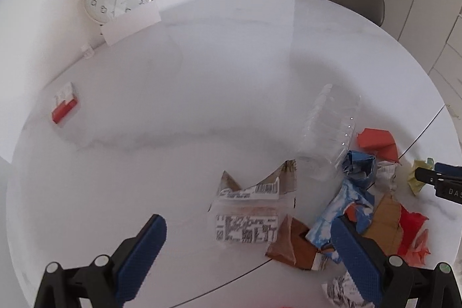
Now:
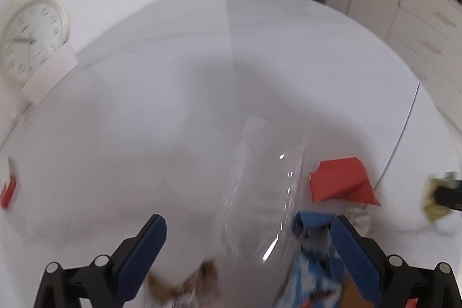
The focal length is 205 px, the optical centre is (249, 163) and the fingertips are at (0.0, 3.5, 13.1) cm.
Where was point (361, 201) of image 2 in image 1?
[389, 159]
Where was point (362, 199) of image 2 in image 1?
[390, 157]
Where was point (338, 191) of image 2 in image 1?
[375, 145]
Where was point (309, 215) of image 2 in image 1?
[356, 152]
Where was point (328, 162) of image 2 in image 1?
[370, 129]
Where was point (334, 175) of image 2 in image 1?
[373, 137]
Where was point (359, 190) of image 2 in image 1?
[389, 148]
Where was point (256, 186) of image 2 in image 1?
[326, 125]
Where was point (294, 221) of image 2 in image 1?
[346, 155]
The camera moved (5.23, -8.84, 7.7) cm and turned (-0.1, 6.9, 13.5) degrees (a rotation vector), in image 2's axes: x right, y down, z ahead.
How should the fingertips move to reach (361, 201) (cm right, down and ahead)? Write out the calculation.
Same point in image 1: (389, 159)
Lens distortion: too large to triangulate
Depth by eye ≈ 16.8 cm
Right of the camera ≈ 10.5 cm
Down from the camera ≈ 3.5 cm
From the fingertips = (right, down, depth) − fingertips = (10.5, 3.5, 16.8) − (0.0, 3.5, 13.1) = (10.5, 0.0, 3.7) cm
Is that point where the fingertips would close? no
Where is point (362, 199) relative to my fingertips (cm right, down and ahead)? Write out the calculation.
Same point in image 1: (390, 157)
Lens distortion: too large to triangulate
Depth by eye ≈ 16.7 cm
Right of the camera ≈ 10.5 cm
Down from the camera ≈ 3.3 cm
From the fingertips = (right, down, depth) − fingertips = (10.5, 3.3, 16.7) − (0.0, 3.5, 13.1) = (10.5, -0.2, 3.6) cm
Is that point where the fingertips would close? no
